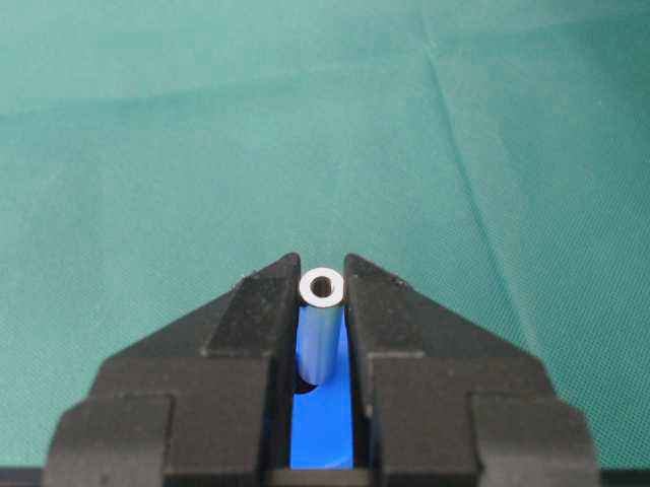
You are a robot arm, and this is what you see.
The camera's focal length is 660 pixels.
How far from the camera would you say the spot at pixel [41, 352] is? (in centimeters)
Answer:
The spot at pixel [41, 352] appears at a camera distance of 25.7cm.
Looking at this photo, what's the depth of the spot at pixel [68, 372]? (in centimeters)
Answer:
In this image, the depth of the spot at pixel [68, 372] is roughly 25.3cm.
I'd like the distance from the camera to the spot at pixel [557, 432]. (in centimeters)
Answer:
From the look of it, the spot at pixel [557, 432] is 7.8cm from the camera.
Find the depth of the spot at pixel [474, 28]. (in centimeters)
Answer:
The spot at pixel [474, 28] appears at a camera distance of 32.6cm.
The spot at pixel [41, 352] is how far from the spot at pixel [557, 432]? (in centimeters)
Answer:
Measured point to point, the spot at pixel [557, 432] and the spot at pixel [41, 352] are 22.6cm apart.
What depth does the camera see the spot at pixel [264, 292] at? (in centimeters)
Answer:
The spot at pixel [264, 292] lies at roughly 12.6cm from the camera.
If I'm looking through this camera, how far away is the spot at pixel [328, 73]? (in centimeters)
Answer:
The spot at pixel [328, 73] has a depth from the camera of 31.7cm.
